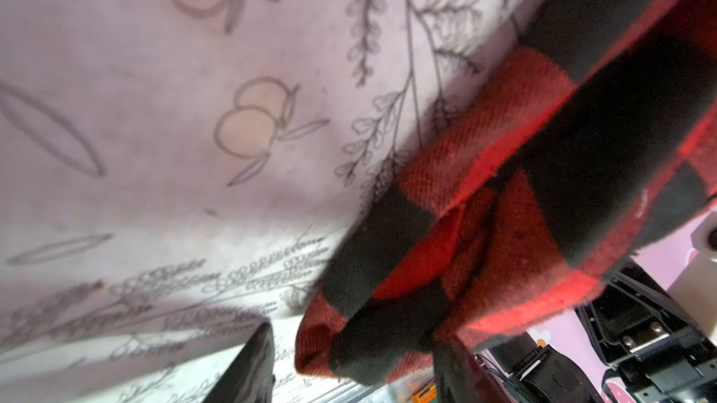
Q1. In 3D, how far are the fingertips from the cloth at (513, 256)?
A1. 2.1 inches

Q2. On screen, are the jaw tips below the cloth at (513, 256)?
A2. yes

